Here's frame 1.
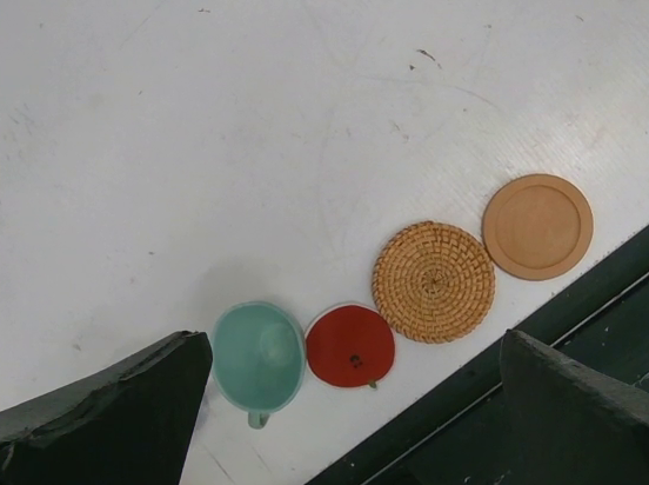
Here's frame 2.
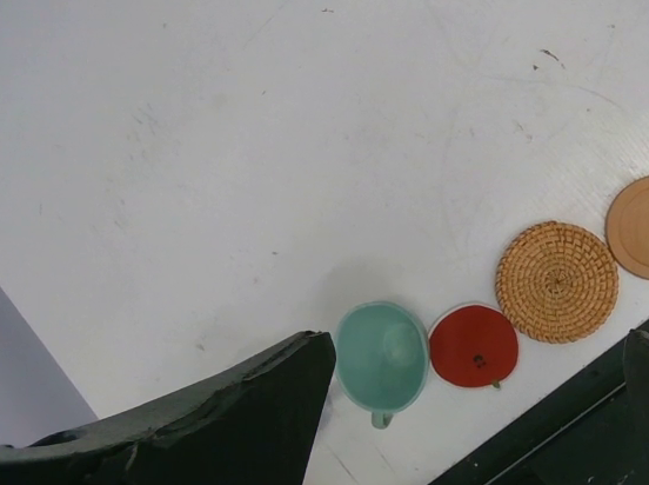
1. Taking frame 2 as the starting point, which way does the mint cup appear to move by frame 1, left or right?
left
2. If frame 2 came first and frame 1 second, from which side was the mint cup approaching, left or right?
right
